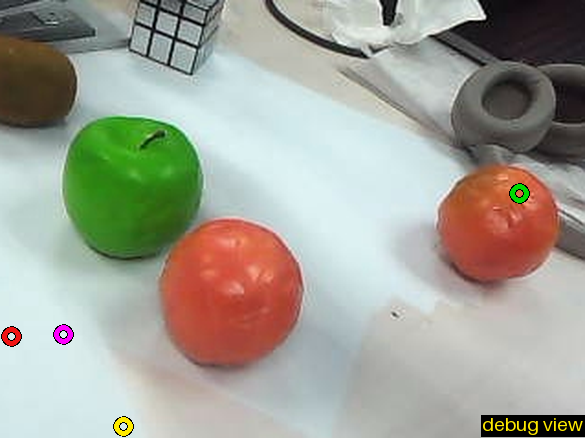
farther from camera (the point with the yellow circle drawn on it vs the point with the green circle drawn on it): the point with the green circle drawn on it
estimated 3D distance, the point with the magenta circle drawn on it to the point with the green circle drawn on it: 11.8 in
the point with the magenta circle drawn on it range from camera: 16.7 in
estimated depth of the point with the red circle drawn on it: 16.2 in
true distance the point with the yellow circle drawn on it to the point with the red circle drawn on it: 3.0 in
